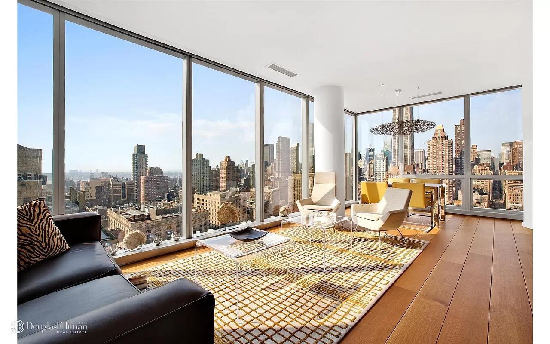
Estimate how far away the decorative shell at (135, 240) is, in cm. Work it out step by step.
Edge pixels: (122, 240), (146, 240)
Physical size ≈ 28.1 cm
Size in the image = 146 - 122 = 24 px
Focal length ≈ 250 px
Depth = focal length * physical size / size in the image = 250 * 28.1 / 24 = 292.7 cm
